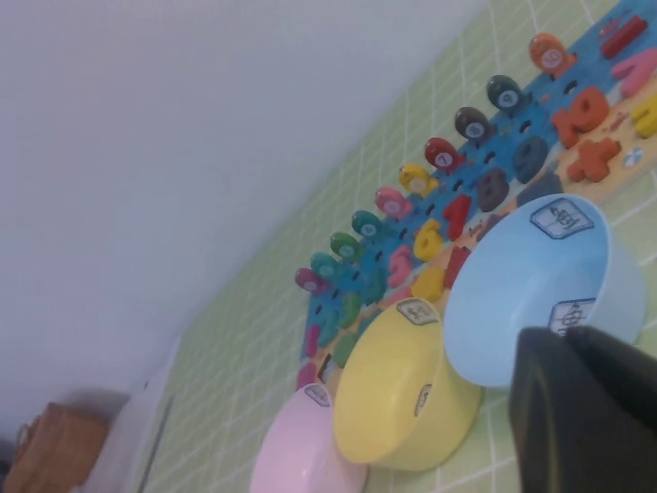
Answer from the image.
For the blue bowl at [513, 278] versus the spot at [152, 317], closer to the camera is the blue bowl at [513, 278].
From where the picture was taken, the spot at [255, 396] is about 30 inches away.
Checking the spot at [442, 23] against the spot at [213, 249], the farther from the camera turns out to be the spot at [213, 249].
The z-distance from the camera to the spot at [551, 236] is 15 inches.
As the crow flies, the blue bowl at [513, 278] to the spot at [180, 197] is 27 inches.
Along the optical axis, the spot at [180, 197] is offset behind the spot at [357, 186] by 7 inches.
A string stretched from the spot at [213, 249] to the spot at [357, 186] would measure 14 inches.
